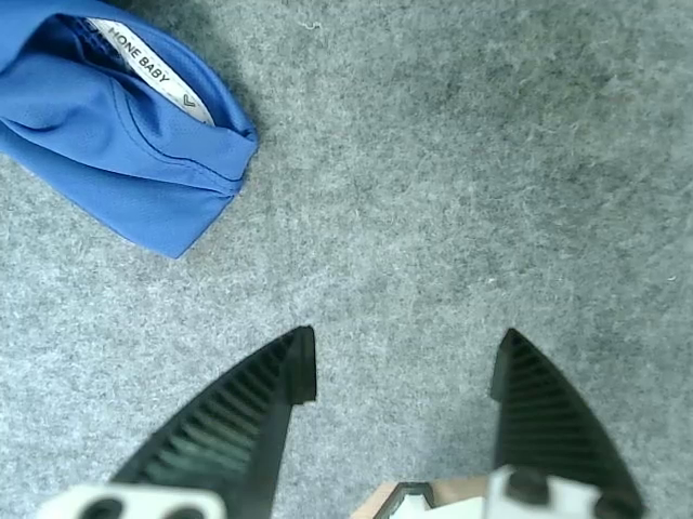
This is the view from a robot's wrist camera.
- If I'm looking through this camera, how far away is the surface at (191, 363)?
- The surface at (191, 363) sits about 0.224 m away.
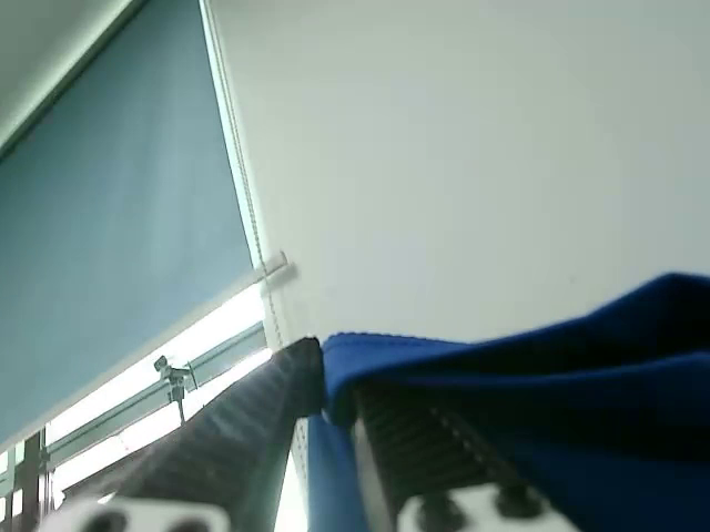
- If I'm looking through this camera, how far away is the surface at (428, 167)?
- The surface at (428, 167) sits about 0.783 m away.
